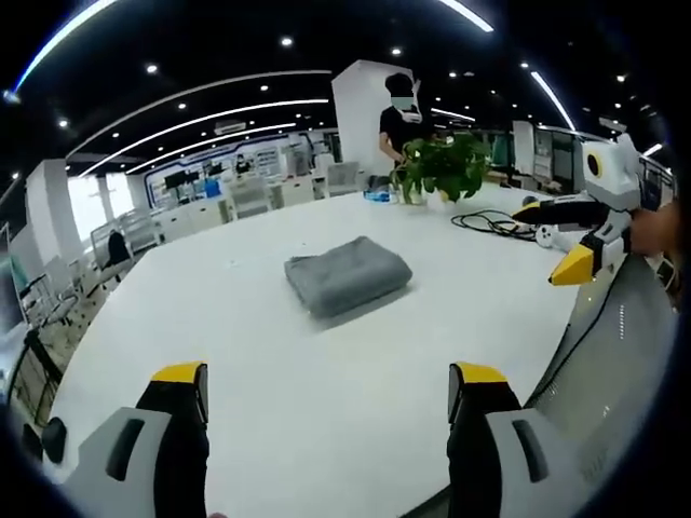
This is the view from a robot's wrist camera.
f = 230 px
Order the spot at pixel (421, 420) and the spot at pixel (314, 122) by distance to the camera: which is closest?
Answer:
spot at pixel (421, 420)
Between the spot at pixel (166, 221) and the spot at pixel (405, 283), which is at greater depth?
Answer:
spot at pixel (166, 221)
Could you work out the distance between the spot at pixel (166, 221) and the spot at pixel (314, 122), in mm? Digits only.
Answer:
4711
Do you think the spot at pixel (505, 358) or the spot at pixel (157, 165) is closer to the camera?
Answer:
spot at pixel (505, 358)
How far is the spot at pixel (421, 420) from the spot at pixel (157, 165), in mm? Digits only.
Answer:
7312
